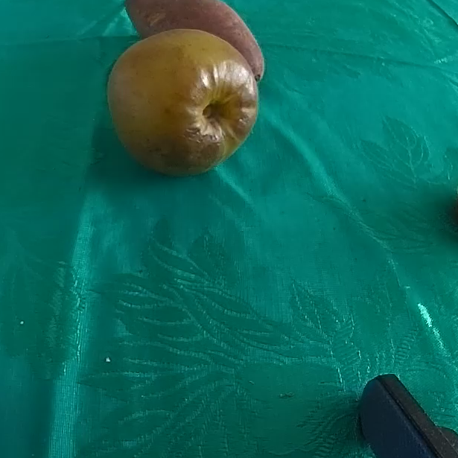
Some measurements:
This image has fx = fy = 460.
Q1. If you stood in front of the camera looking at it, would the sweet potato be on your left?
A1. No

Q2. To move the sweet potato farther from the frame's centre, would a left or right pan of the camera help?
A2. Right

